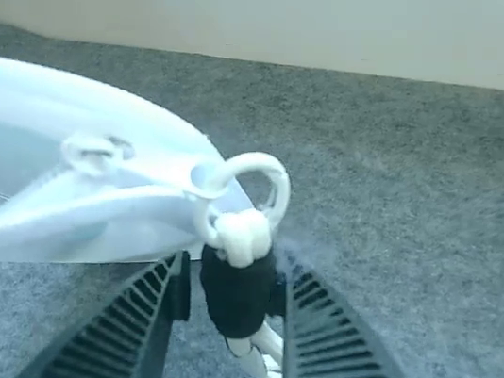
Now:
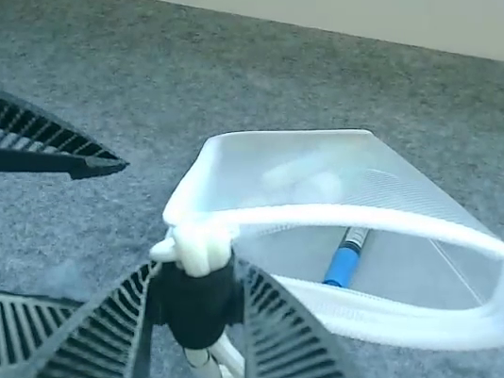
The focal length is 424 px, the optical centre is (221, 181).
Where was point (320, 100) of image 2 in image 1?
[458, 185]
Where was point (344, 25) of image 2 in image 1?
[475, 77]
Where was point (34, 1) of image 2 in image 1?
[107, 70]
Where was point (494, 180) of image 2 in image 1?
out of view
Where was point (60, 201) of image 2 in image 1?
hidden
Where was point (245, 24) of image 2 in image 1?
[343, 81]
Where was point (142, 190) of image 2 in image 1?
hidden
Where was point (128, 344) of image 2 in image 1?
on the gripper
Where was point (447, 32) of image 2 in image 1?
out of view
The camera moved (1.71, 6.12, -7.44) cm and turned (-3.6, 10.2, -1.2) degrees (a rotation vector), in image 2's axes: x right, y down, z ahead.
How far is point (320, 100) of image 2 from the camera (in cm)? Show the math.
Match in image 1: (458, 185)
Lens distortion: small
With the camera's turn undone = (458, 185) rotated by (3.6, -10.2, 1.2) degrees = (367, 163)
Parallax in y = 163 - 100 = 63 px
Pixels from centre = 163 - 181 = -18 px
Depth = (focal length × move down - pixels from centre × move ahead) / parallax = (424 × 6.12 - (-18) × (-7.44)) / 63 = (2594.88 - 133.92) / 63 = 2460.96 / 63 = 39.1 cm
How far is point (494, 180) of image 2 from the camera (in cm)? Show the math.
Match in image 1: out of view, so can't triangulate
Depth ≈ 32.5 cm
